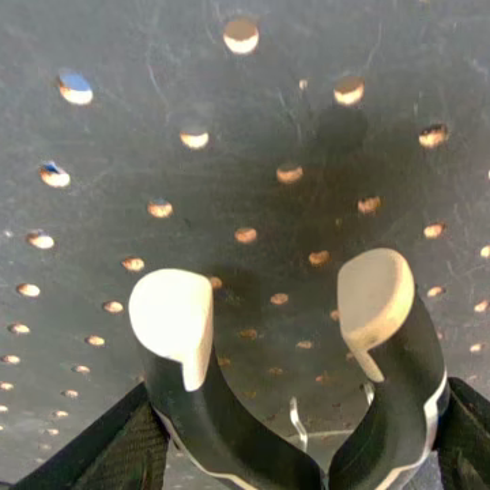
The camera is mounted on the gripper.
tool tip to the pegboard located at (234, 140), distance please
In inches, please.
2.3
